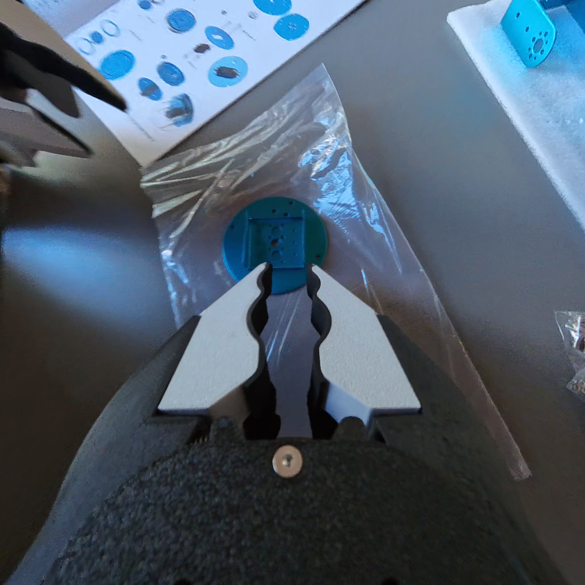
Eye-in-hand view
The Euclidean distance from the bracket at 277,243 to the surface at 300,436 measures 0.13 metres.
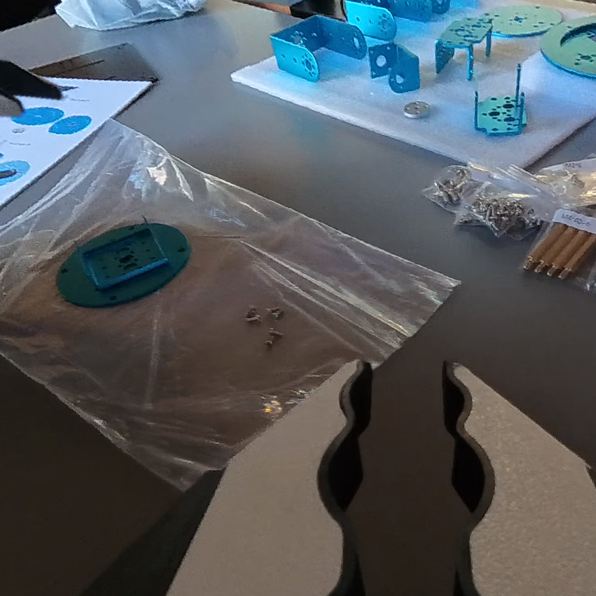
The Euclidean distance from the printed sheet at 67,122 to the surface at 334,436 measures 0.52 metres.
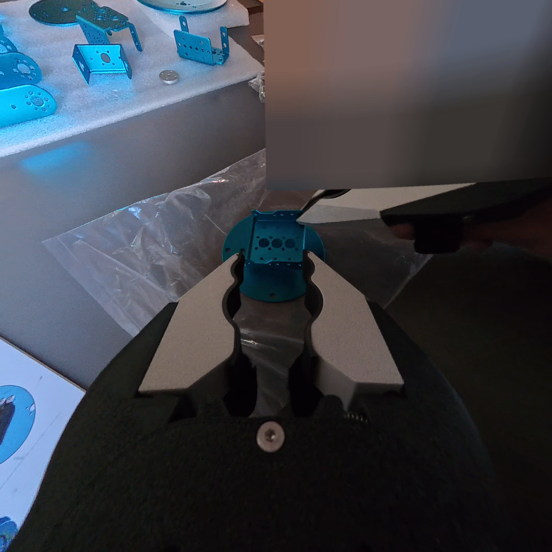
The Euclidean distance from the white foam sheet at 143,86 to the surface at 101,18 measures 0.09 metres.
